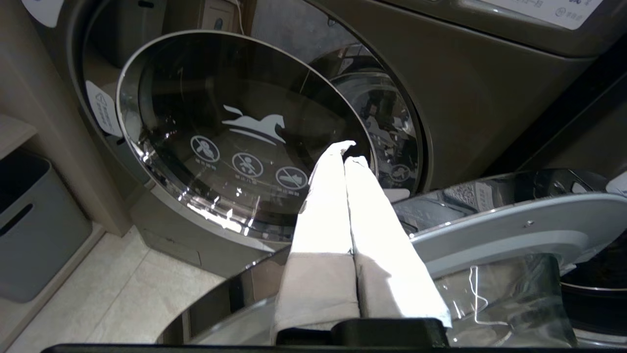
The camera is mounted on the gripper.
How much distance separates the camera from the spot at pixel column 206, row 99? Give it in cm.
about 41.0 centimeters

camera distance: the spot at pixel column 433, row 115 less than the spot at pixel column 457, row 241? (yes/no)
no

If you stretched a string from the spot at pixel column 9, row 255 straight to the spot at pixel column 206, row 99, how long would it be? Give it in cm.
about 64.0 centimeters

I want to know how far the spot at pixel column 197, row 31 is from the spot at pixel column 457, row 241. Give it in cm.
about 31.2 centimeters

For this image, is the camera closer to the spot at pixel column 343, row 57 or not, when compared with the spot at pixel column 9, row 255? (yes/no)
yes

